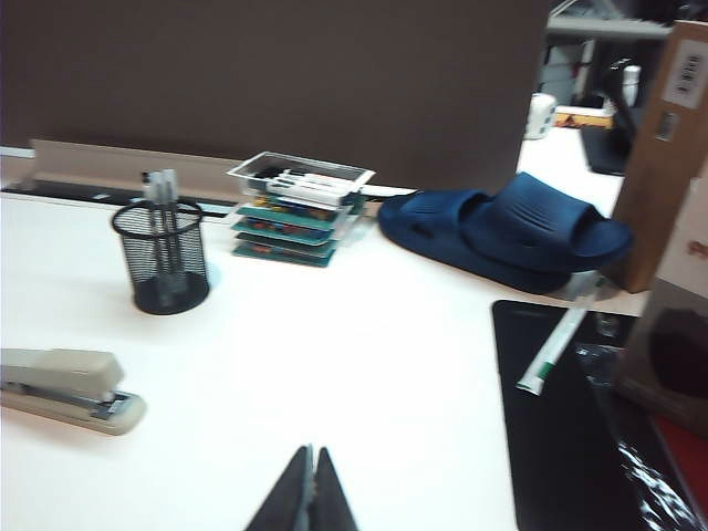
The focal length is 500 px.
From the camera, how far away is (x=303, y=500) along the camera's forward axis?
85 mm

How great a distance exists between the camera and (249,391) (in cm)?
45.1

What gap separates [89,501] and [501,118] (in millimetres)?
658

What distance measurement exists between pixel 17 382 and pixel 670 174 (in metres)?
0.657

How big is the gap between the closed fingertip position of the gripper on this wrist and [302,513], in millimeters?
13

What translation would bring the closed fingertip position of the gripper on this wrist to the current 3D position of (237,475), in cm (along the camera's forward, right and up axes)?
(28.4, -8.3, -12.2)

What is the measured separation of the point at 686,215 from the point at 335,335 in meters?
0.323

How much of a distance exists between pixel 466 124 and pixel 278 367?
0.462 m

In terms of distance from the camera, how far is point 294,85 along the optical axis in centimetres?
74.9

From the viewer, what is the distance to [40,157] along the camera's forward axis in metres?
0.846

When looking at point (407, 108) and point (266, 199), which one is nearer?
point (266, 199)

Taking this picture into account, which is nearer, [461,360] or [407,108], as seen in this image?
[461,360]

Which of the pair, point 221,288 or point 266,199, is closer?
point 221,288

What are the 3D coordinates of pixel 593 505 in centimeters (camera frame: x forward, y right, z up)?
(36.7, 16.9, -17.5)

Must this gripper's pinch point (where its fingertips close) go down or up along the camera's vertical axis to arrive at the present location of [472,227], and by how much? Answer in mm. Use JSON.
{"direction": "up", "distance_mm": 81}

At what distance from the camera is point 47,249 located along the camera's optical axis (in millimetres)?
646

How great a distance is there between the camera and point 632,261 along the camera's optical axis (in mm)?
602

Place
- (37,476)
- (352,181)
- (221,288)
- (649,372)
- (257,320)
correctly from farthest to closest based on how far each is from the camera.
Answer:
1. (352,181)
2. (221,288)
3. (257,320)
4. (649,372)
5. (37,476)

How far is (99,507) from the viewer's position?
35.4 cm

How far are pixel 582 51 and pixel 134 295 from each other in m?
3.866

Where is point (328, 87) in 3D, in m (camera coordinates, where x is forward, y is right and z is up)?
(0.742, -0.048, 0.259)

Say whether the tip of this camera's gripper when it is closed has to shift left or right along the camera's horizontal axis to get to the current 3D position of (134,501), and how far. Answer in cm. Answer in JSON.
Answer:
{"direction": "left", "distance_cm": 15.2}

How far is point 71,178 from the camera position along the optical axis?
33.23 inches

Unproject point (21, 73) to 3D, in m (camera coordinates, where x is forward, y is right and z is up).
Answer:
(0.812, -0.547, 0.307)

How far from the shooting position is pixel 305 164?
0.708 m

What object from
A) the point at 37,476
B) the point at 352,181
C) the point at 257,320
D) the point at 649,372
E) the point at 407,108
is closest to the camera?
the point at 37,476
